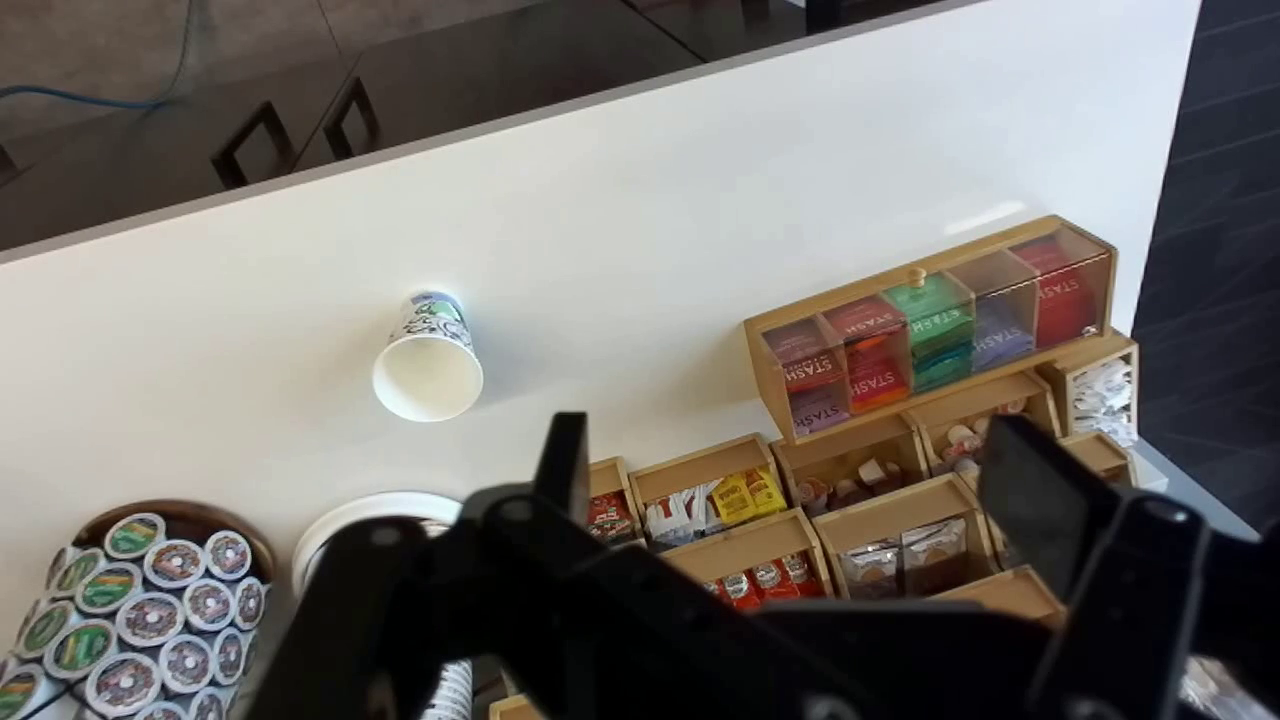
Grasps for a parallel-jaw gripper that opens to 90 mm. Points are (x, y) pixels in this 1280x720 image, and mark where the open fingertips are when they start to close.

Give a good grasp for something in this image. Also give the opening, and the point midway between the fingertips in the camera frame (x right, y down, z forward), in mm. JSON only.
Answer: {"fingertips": [[368, 351], [473, 324]], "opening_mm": 90, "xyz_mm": [-190, -21, 621]}

